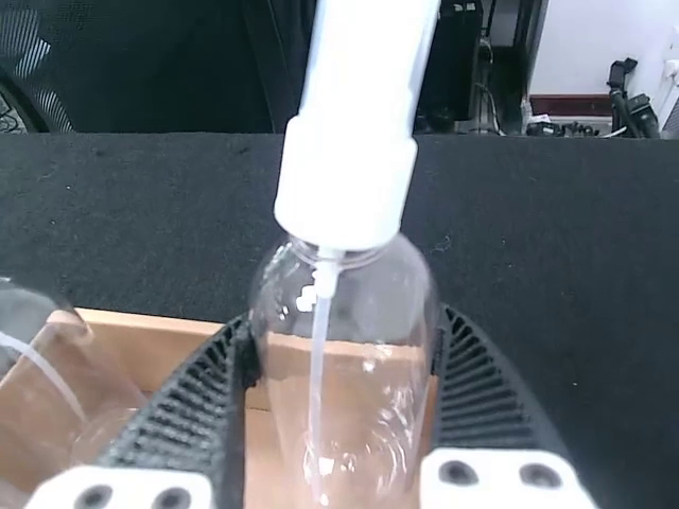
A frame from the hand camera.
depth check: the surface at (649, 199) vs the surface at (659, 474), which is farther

the surface at (649, 199)

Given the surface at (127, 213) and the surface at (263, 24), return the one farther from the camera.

the surface at (263, 24)

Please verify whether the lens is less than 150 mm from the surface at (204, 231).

no

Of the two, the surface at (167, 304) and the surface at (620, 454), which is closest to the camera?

the surface at (620, 454)

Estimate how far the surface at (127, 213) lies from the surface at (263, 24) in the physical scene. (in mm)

339 mm

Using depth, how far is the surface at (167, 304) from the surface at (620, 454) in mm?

201 mm

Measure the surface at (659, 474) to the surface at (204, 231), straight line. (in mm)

227 mm

